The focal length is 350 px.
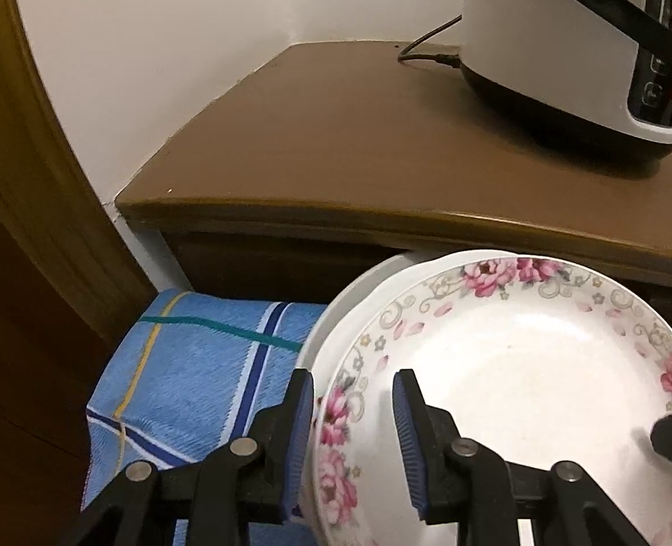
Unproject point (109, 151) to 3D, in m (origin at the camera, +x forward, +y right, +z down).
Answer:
(0.198, -0.157, -0.086)

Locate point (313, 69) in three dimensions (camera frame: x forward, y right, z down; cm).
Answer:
(34.7, -2.7, -22.8)

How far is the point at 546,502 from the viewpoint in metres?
0.057

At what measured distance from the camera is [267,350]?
0.579 ft

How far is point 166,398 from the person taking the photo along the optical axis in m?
0.160

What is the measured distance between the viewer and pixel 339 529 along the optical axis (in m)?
0.089

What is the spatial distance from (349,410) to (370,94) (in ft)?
0.856

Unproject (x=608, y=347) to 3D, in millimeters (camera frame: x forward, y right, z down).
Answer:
(131, 132, 35)

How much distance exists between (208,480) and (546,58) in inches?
10.03

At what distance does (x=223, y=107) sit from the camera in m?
0.294

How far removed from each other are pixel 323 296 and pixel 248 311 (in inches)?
2.36

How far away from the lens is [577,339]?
0.139 m

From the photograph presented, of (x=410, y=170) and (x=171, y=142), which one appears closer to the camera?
(x=410, y=170)

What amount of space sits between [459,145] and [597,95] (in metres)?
0.101

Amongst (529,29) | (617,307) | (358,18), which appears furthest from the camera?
(358,18)

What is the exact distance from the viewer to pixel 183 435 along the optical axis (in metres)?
0.147

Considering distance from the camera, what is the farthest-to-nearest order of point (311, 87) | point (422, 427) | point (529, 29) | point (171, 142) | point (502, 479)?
point (311, 87), point (171, 142), point (529, 29), point (422, 427), point (502, 479)

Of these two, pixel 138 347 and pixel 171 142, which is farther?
pixel 171 142

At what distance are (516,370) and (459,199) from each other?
0.091 metres

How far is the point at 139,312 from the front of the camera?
0.240 m

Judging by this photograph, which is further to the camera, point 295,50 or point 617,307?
point 295,50

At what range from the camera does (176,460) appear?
13.8 centimetres

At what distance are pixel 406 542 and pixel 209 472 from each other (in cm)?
7.7
